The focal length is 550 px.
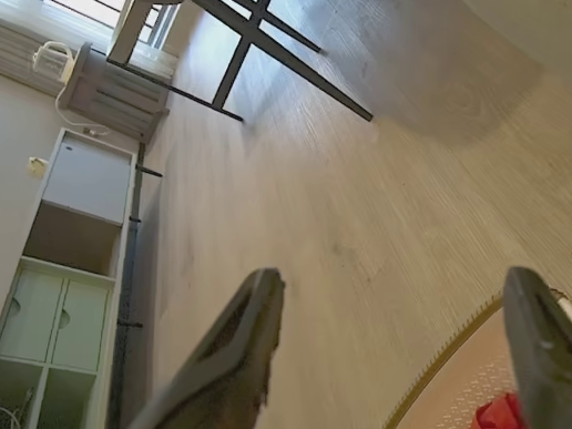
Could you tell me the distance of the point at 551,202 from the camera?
0.608 meters

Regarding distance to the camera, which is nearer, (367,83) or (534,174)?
(534,174)

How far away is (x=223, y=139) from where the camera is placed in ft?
7.001

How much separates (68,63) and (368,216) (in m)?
2.753

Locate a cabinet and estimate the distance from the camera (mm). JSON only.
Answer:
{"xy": [58, 319], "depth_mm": 1924}

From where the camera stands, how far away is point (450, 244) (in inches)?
29.89

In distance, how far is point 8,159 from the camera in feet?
9.701

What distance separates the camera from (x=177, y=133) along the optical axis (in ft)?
9.897

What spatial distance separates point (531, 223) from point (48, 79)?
341.0 cm

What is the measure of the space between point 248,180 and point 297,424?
0.862 metres

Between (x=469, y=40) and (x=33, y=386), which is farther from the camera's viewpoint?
(x=33, y=386)

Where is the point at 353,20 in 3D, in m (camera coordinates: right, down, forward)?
(0.170, -0.496, 1.362)

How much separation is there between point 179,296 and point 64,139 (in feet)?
3.817

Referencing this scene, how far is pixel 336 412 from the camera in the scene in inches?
35.48

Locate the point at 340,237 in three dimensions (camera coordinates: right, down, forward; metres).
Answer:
(0.109, 0.045, 1.071)

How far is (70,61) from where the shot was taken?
3214mm

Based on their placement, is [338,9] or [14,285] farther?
[14,285]

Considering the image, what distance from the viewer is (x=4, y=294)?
1.920 metres
